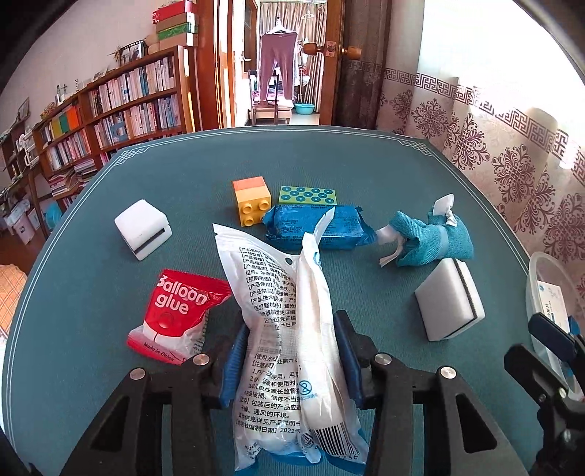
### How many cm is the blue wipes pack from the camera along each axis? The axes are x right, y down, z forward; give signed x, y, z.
[-0.2, -2.5, 18.9]

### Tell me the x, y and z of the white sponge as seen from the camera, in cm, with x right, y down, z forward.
[-14.2, -2.6, 17.7]

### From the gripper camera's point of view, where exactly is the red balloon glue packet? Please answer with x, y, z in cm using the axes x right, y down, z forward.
[-7.9, 3.9, 13.2]

